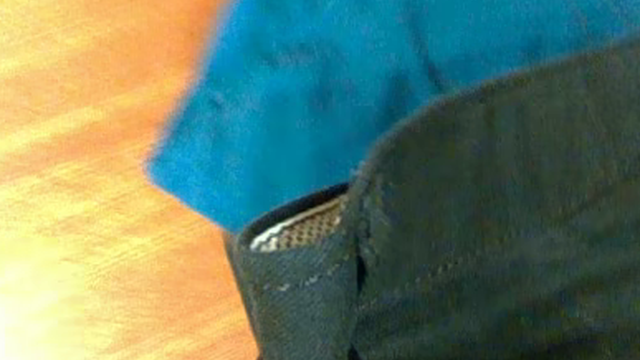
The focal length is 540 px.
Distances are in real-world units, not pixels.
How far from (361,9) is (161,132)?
0.361 ft

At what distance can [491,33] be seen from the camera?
23.3 centimetres

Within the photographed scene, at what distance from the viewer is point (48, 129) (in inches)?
10.02

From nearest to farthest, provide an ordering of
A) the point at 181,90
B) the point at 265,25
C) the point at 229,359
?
the point at 229,359, the point at 265,25, the point at 181,90

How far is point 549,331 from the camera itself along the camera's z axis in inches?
8.73

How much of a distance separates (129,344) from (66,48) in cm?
15.6

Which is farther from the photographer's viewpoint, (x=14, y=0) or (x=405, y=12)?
(x=14, y=0)

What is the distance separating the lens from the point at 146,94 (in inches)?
10.39

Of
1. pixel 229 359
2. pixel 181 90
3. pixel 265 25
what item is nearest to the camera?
pixel 229 359

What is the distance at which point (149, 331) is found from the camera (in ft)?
0.719

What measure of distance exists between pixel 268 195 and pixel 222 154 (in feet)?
0.093

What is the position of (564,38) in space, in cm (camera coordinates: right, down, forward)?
(11.0, -6.4, 23.9)

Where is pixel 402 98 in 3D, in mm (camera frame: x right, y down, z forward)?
(35, -34, 224)

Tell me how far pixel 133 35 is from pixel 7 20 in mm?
68

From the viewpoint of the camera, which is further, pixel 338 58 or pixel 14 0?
pixel 14 0

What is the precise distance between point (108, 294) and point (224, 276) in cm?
4.8

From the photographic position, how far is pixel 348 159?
21.6 cm

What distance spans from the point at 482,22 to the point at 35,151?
0.697ft

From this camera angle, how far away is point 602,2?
0.240 metres

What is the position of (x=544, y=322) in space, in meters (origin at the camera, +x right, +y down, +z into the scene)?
(0.093, 0.059, 0.222)

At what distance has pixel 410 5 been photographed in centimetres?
23.3

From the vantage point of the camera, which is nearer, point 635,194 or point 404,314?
point 404,314

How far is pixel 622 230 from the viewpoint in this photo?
0.772ft
